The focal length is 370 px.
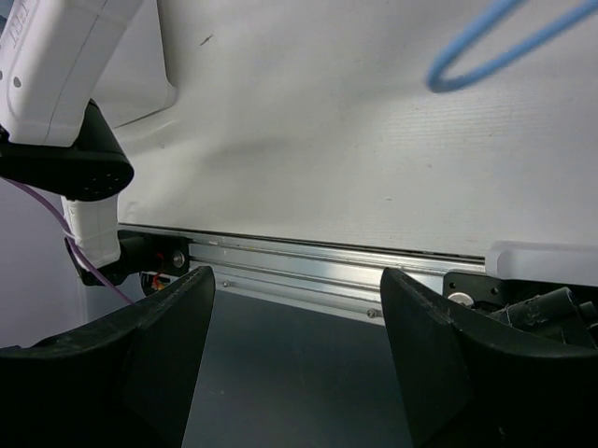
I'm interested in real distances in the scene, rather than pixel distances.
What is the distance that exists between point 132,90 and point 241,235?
10.10 inches

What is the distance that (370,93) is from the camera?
41.7cm

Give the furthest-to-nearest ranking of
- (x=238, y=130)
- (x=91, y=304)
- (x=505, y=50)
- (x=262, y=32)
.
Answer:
(x=91, y=304) > (x=238, y=130) > (x=262, y=32) > (x=505, y=50)

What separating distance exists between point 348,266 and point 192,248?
0.285 meters

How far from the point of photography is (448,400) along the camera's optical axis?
3.11 inches

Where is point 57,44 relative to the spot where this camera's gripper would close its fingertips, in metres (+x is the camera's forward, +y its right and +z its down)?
(0.098, -0.160, -0.140)

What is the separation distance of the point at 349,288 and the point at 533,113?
10.62 inches

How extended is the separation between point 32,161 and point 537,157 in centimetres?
44.2

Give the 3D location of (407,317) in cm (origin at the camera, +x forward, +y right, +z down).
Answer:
(10.9, 3.3, 2.8)

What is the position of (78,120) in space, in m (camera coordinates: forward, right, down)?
(0.307, -0.184, -0.086)

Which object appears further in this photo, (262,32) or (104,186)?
(262,32)

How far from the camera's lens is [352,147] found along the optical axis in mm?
436

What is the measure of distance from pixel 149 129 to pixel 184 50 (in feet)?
0.489

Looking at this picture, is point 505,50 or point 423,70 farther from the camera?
point 423,70

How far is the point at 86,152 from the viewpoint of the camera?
0.328 meters

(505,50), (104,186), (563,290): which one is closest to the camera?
(563,290)

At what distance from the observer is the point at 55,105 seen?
0.927ft

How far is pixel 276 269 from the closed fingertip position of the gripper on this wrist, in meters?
0.377

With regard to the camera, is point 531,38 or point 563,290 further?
point 531,38

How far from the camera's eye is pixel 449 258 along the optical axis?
39.2cm

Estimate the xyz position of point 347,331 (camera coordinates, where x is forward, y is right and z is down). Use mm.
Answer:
(472, 64, 140)

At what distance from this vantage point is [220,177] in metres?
0.559

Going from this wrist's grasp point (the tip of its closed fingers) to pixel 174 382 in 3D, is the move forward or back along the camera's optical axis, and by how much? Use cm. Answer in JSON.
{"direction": "back", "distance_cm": 4.4}

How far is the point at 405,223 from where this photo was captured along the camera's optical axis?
41.3 cm

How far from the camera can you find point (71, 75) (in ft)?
0.887

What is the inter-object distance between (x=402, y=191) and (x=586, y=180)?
0.165m

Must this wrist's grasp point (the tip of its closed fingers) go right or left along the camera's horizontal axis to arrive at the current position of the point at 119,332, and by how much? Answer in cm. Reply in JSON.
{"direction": "left", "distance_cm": 3.6}
